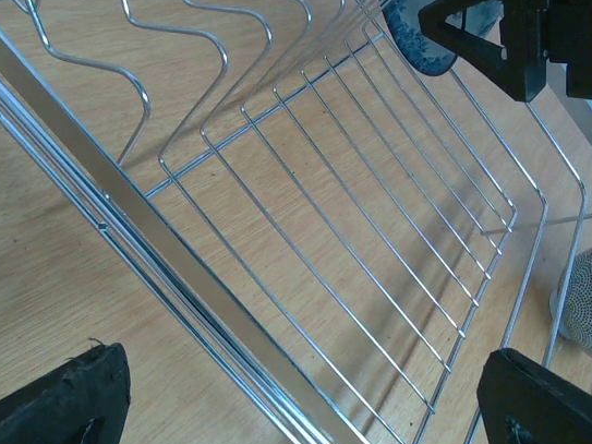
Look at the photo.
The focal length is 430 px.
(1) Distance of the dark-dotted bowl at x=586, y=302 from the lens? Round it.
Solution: Approximately 14 in.
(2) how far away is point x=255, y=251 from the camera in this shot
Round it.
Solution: About 10 in from the camera.
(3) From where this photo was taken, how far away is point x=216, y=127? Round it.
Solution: I'd estimate 10 in.
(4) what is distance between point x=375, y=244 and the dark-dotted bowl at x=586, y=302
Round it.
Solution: 8 in or so.
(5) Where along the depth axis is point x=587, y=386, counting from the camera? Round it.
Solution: The camera is 15 in from point x=587, y=386.
